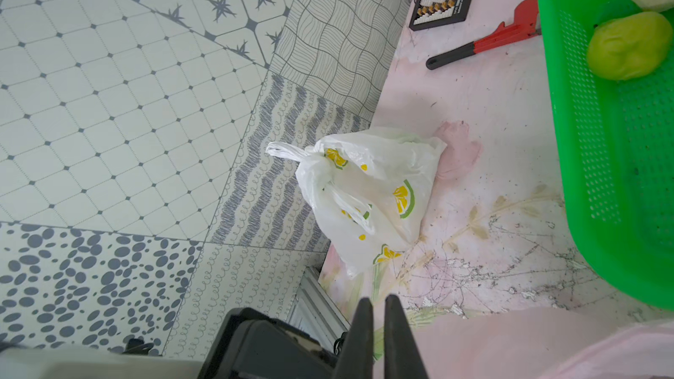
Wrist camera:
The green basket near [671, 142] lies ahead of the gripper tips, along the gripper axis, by 21.2 centimetres.
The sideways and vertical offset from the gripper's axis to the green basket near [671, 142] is 31.1 centimetres right and 3.9 centimetres down.
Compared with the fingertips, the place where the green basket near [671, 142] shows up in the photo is higher.
